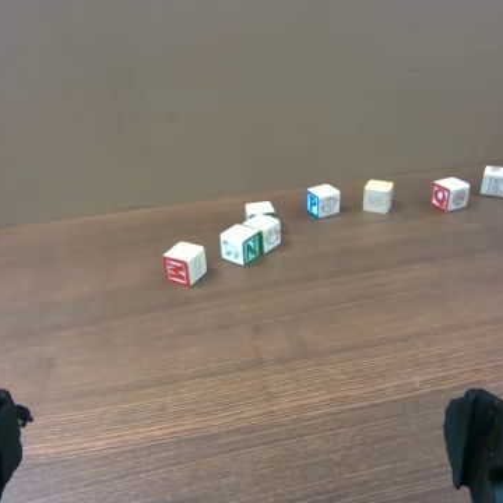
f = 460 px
Along the gripper's forward direction, how far do the fingertips have left to the green-faced cube at (242, 238) (cm)? Answer in a sentence. The green-faced cube at (242, 238) lies ahead of the gripper tips, along the gripper axis, by 35.1 centimetres.
In the left-right direction, how far is the green-faced cube at (242, 238) from the fingers (cm)? Answer in a sentence. Measured left/right from the fingertips, the green-faced cube at (242, 238) sits 0.1 centimetres to the right.
